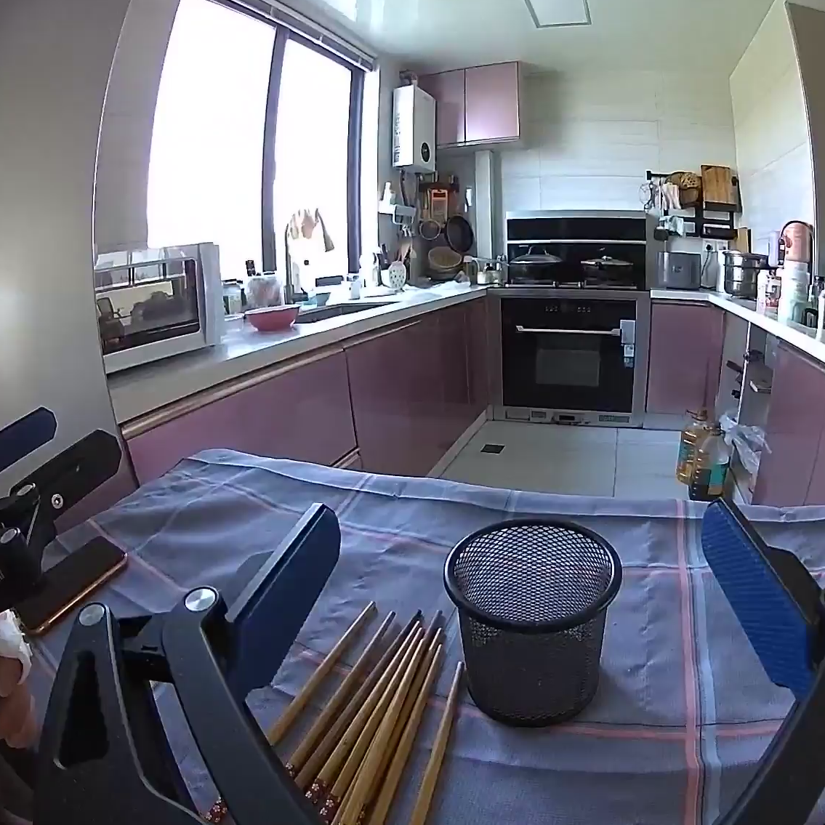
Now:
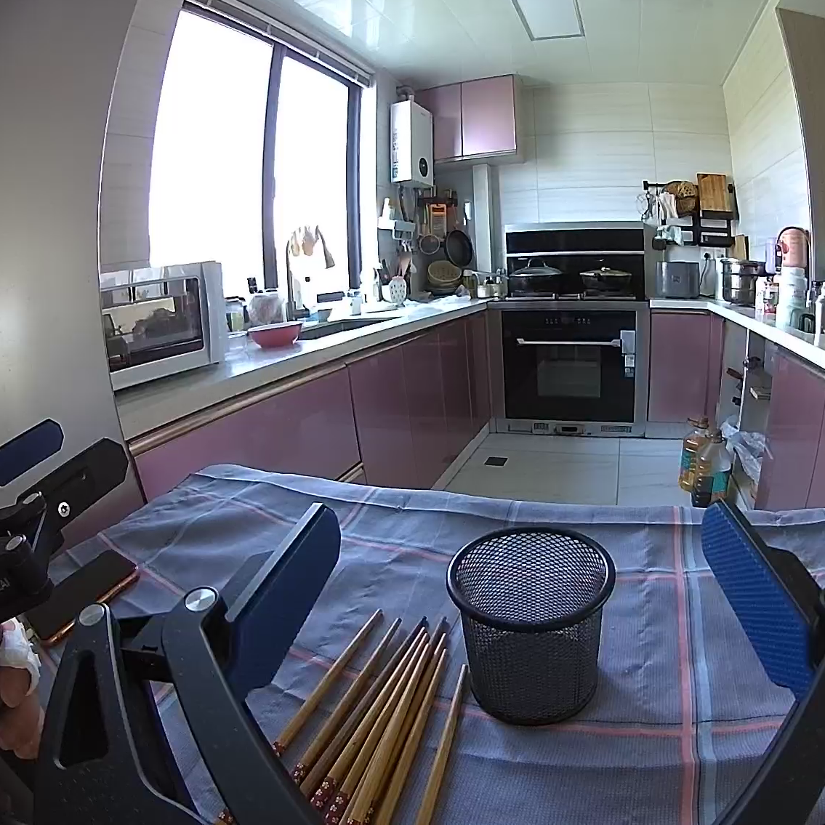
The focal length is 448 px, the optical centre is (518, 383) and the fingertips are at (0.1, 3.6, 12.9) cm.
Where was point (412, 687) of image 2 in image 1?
[406, 684]
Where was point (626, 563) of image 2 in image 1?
[629, 558]
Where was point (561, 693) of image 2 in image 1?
[562, 694]
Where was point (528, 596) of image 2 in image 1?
[528, 592]
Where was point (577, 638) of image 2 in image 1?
[581, 638]
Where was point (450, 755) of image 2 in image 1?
[444, 756]
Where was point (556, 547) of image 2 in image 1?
[559, 541]
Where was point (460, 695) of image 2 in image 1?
[456, 693]
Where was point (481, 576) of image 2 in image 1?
[479, 571]
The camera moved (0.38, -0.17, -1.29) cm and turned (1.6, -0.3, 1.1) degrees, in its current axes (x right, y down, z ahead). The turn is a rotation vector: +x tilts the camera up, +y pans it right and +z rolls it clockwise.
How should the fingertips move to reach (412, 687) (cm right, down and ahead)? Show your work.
In image 1: (406, 684)
Lens distortion: too large to triangulate
Estimated depth ~ 22.3 cm
Right of the camera ~ -6.5 cm
Down from the camera ~ 18.7 cm
Offset = (right, down, depth) - fingertips = (-6.5, 18.7, 22.3) - (0.1, 3.6, 12.9) = (-6.6, 15.1, 9.4) cm
Between the fingers? no
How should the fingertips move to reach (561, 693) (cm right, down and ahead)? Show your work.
In image 1: (562, 694)
Lens distortion: too large to triangulate
Estimated depth ~ 20.1 cm
Right of the camera ~ 2.4 cm
Down from the camera ~ 17.0 cm
Offset = (right, down, depth) - fingertips = (2.4, 17.0, 20.1) - (0.1, 3.6, 12.9) = (2.3, 13.4, 7.2) cm
Between the fingers? no
